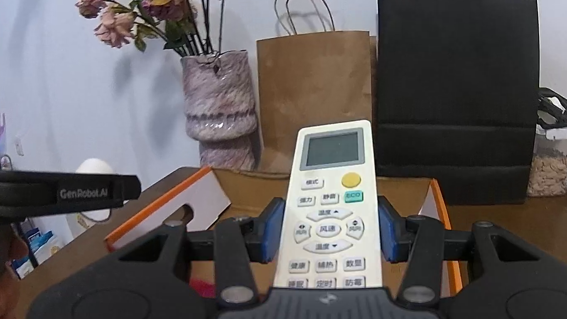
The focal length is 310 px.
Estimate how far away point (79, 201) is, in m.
0.123
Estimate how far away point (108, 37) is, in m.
0.386
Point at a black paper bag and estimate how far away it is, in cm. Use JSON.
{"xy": [458, 60], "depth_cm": 41.0}
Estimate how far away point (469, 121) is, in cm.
42.3
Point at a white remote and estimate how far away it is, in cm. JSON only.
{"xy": [329, 240], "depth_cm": 10.8}
